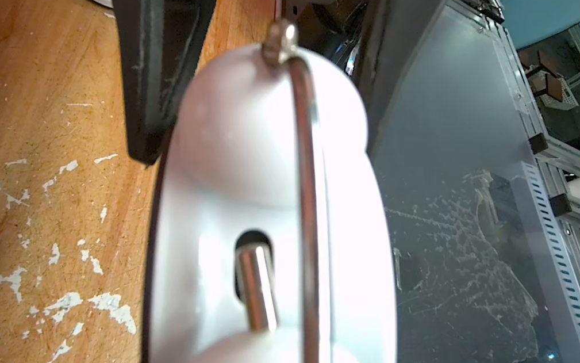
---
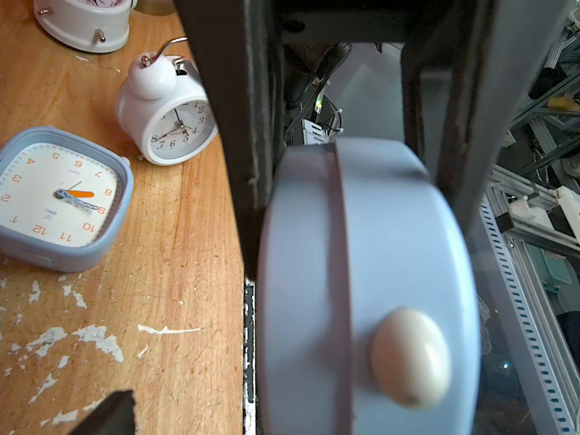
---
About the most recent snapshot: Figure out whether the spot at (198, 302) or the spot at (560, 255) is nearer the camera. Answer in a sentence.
The closer one is the spot at (198, 302).
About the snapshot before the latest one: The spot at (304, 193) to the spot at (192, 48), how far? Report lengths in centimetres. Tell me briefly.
About 7.9 centimetres, straight-line.
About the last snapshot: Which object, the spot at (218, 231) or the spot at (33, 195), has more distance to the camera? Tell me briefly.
Probably the spot at (218, 231).
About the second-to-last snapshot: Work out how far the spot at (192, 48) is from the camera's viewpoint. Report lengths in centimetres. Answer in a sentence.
It's about 12.1 centimetres away.
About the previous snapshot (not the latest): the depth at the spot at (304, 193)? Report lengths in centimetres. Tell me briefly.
About 6.3 centimetres.
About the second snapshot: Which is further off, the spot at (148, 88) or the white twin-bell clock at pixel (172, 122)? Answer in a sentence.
The white twin-bell clock at pixel (172, 122) is further away.
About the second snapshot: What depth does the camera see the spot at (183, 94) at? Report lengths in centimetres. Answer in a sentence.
The camera is 28.3 centimetres from the spot at (183, 94).
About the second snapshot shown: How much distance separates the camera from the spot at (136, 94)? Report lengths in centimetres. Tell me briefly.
27.0 centimetres or so.
